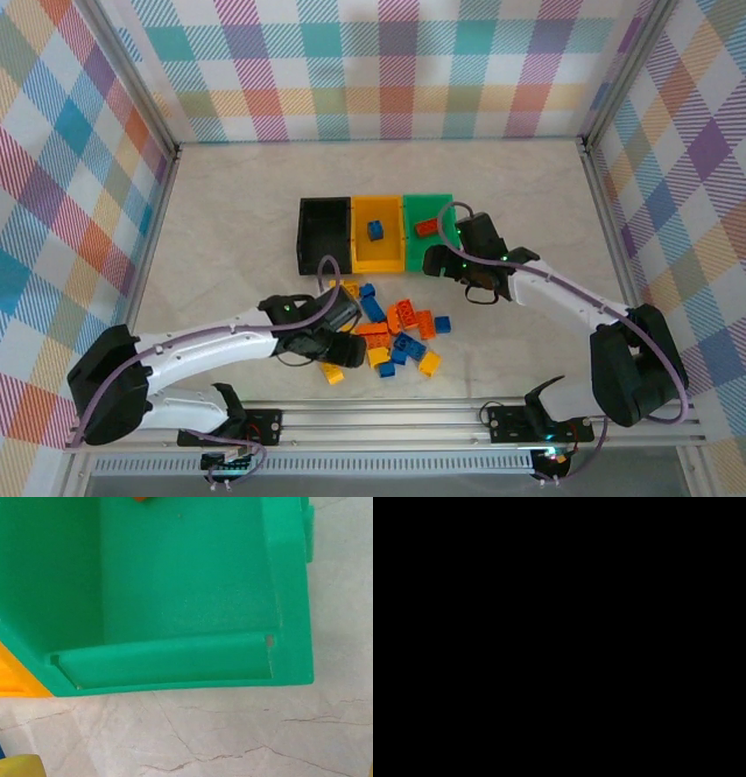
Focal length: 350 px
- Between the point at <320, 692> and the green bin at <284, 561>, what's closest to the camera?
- the green bin at <284, 561>
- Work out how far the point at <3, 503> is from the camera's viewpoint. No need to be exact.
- approx. 14cm
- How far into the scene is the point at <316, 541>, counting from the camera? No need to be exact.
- approx. 16cm
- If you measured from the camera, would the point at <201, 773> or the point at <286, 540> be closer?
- the point at <286, 540>
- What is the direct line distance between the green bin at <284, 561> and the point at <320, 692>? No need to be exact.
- approx. 9cm
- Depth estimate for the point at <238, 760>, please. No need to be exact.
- approx. 17cm
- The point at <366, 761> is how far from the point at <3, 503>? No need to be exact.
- approx. 19cm
